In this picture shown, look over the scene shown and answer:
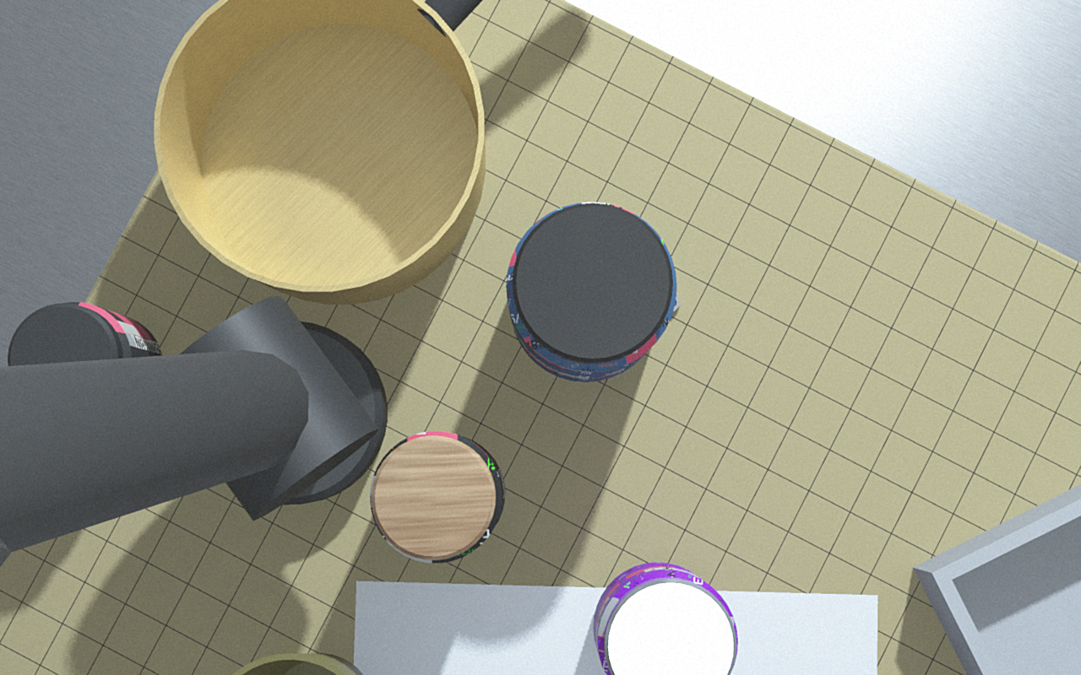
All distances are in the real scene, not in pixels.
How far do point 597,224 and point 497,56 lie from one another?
7.22 inches

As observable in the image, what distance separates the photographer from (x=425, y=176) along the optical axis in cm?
91.9

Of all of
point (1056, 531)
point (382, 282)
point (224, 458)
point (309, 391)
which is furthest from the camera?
point (1056, 531)

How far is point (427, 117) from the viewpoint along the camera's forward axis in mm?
922

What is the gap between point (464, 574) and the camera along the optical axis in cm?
90.6

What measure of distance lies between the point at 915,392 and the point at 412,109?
32.8cm

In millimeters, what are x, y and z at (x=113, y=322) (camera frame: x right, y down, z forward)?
(-221, -8, 837)

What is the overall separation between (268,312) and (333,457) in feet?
0.26

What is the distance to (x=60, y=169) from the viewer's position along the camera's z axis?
5.857ft

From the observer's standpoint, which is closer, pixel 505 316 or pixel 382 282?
pixel 382 282

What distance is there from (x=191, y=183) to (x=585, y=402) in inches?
9.85

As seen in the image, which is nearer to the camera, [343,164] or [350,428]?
[350,428]

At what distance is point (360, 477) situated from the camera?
90.6cm

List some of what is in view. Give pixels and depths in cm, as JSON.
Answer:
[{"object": "jar", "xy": [590, 291], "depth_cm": 78.6}]

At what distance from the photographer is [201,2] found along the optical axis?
1799mm

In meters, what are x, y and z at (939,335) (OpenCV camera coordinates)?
(0.226, -0.001, 0.916)

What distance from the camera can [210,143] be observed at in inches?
36.25

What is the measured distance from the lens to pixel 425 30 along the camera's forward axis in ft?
2.88
